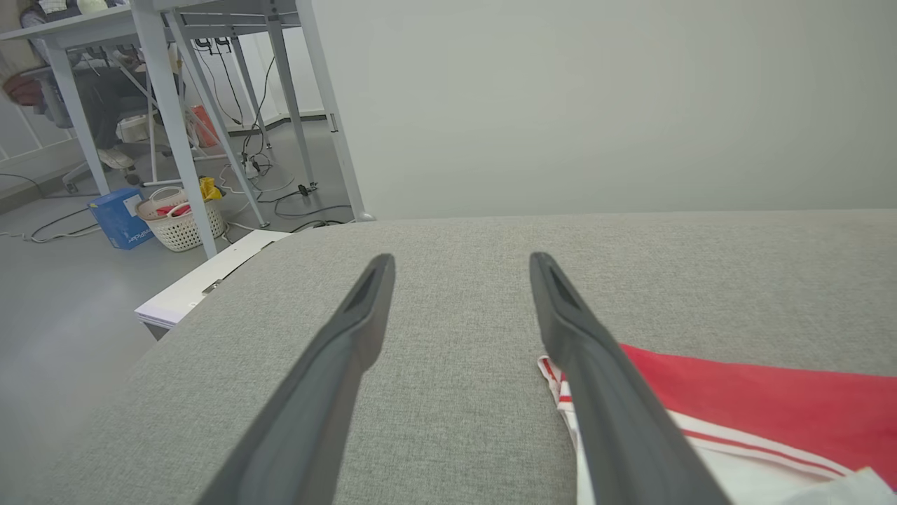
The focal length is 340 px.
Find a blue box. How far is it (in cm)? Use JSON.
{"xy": [126, 229], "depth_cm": 132.9}
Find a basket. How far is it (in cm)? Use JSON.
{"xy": [176, 232], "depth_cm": 123.6}
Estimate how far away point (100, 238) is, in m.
1.555
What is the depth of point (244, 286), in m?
0.382
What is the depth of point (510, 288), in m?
0.304
